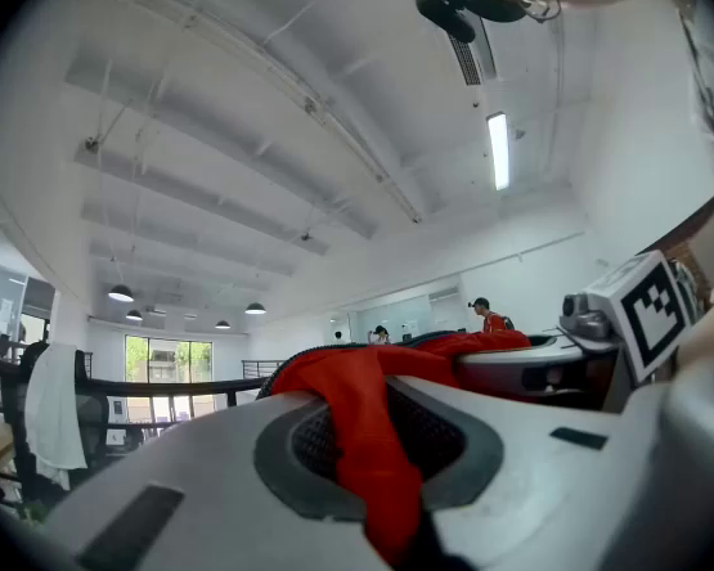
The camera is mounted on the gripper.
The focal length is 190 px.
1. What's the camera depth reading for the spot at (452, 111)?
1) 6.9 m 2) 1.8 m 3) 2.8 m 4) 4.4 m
2
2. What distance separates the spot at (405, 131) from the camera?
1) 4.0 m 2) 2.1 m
2
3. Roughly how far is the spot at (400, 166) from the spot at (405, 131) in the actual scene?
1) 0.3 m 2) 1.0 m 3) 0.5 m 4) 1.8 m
3
